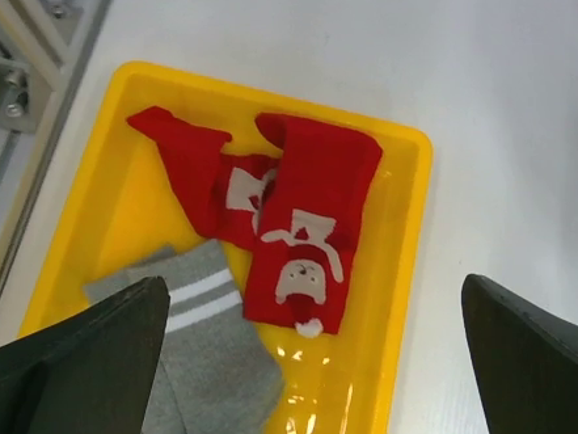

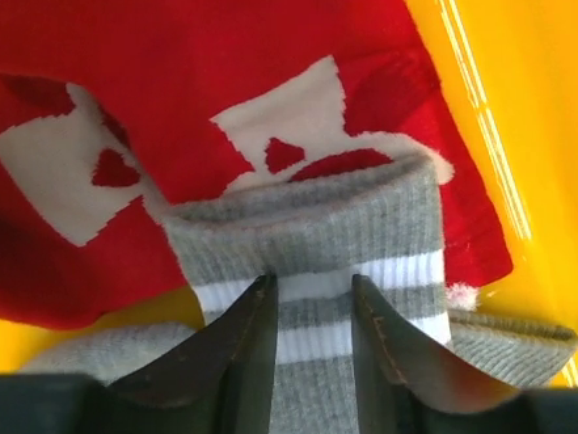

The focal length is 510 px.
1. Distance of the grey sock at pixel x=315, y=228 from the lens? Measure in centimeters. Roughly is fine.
13 cm
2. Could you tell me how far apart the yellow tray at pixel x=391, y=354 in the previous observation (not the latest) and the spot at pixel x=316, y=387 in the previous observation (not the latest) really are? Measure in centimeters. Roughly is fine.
8 cm
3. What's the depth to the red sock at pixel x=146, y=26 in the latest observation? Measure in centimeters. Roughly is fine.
11 cm
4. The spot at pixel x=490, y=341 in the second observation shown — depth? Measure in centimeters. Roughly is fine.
15 cm
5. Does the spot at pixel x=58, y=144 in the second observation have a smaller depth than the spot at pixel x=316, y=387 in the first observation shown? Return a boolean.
true
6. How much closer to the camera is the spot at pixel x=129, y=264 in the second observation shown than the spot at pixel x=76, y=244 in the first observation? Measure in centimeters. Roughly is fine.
22 cm
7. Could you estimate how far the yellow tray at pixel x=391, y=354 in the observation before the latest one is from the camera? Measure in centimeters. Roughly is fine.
34 cm
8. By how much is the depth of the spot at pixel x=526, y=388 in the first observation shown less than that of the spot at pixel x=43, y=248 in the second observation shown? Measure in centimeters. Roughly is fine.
4 cm
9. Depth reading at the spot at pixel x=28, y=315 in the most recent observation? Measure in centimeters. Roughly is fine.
14 cm
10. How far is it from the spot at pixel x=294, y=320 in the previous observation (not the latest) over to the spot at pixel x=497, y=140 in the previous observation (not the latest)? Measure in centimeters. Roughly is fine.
25 cm
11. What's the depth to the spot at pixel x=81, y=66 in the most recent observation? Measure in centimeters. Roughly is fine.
11 cm
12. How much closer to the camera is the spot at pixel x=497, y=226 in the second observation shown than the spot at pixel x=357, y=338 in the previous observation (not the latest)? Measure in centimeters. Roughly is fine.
24 cm
